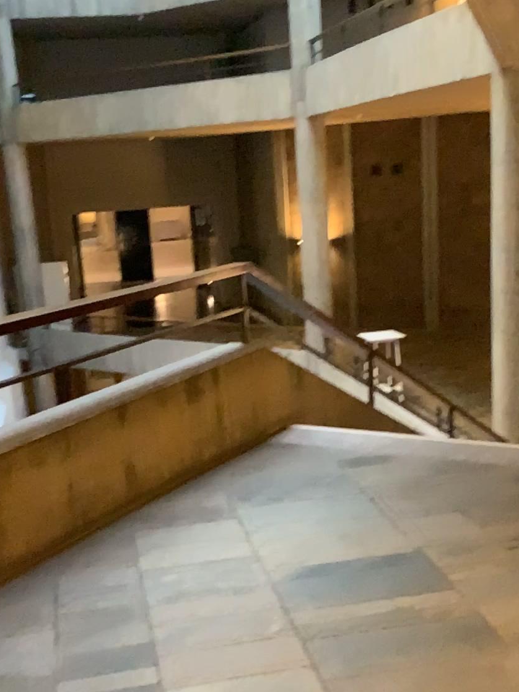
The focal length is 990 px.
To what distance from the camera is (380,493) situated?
4365mm

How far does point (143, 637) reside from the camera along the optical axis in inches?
124

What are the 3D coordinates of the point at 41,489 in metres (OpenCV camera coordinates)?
(-0.86, 0.57, 3.90)

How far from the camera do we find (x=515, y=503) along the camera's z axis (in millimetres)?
4166

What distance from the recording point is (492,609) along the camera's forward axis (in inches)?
126

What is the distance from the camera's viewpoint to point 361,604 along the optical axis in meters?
3.29

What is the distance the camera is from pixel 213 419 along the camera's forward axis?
4.93 metres

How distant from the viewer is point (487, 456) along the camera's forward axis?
191 inches

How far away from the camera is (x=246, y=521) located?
13.5 ft

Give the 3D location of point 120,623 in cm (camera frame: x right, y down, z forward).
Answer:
(-46, 92, 325)

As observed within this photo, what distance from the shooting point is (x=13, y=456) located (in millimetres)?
3781
